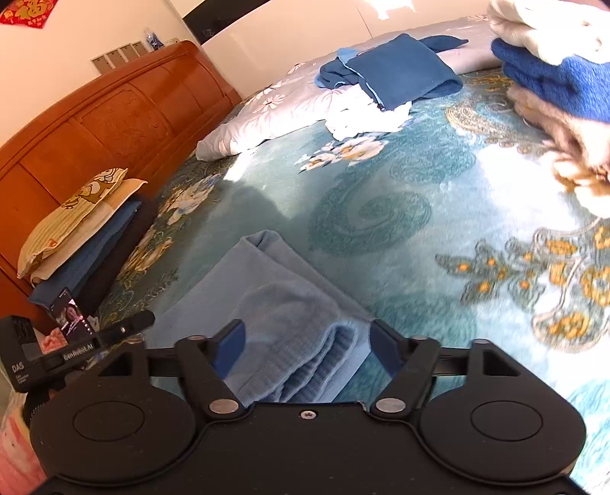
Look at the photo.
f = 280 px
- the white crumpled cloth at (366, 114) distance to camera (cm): 49
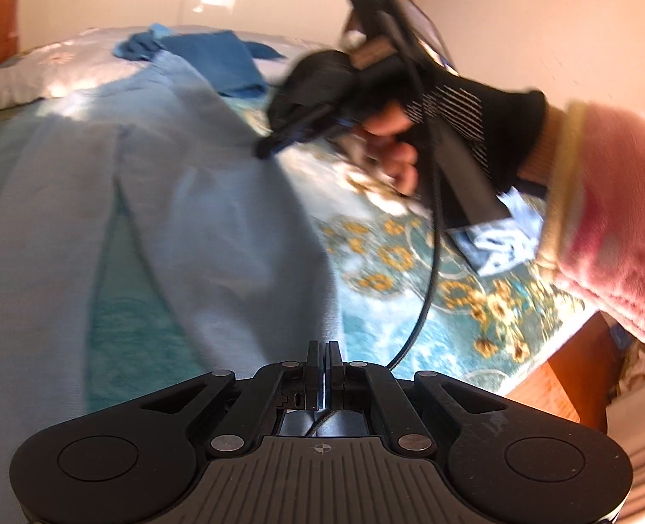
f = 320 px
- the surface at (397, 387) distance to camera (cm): 8
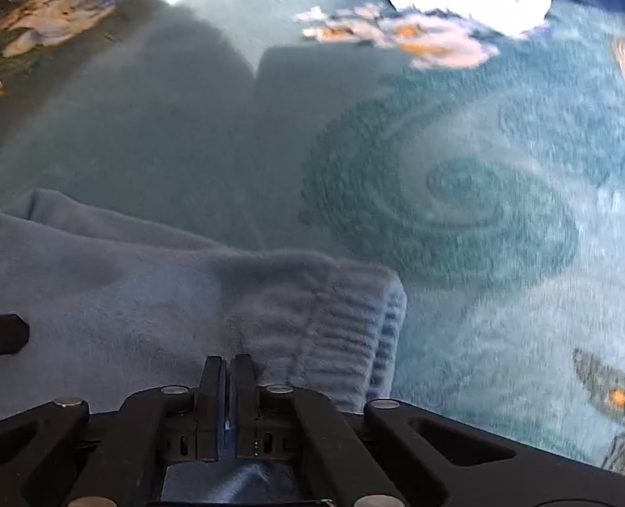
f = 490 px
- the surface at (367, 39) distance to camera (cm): 39
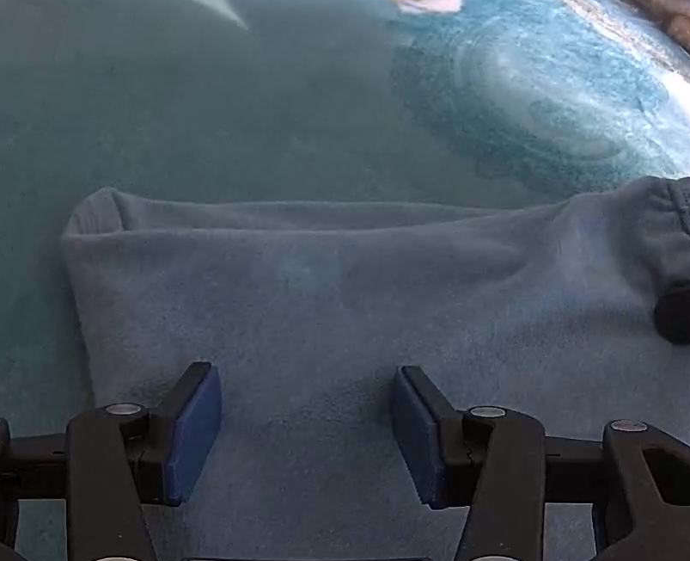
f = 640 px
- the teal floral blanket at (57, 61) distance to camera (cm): 28
